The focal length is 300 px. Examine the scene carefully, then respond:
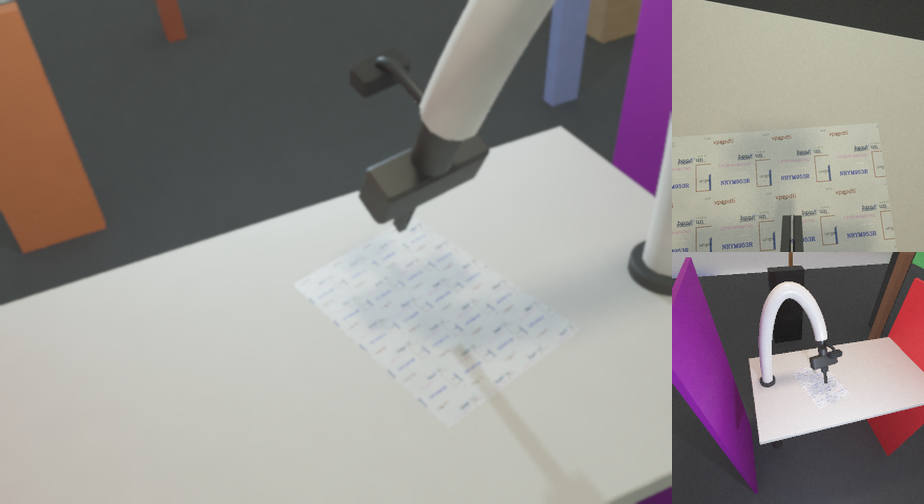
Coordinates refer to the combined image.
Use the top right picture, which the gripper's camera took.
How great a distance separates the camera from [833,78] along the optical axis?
292mm

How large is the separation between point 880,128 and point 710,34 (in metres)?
0.188

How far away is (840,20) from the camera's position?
132.4 centimetres

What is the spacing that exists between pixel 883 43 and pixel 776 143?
0.485 ft

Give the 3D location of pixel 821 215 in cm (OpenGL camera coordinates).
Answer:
(2.0, -7.7, -26.0)

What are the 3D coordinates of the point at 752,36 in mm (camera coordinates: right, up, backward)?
(-45, 89, -299)

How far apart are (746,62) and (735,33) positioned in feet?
0.108

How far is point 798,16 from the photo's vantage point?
1.320 m

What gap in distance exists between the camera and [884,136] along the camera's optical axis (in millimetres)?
280

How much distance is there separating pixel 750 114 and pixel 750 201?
0.079 metres

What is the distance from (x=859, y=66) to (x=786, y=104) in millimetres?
82

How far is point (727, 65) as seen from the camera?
29.0 cm

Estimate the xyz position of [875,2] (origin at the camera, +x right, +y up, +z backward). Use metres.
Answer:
(0.349, 0.552, -1.354)

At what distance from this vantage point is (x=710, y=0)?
131.9 centimetres

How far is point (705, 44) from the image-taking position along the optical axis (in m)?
0.294

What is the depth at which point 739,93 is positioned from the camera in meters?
0.283

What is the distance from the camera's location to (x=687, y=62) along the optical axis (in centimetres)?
28.9
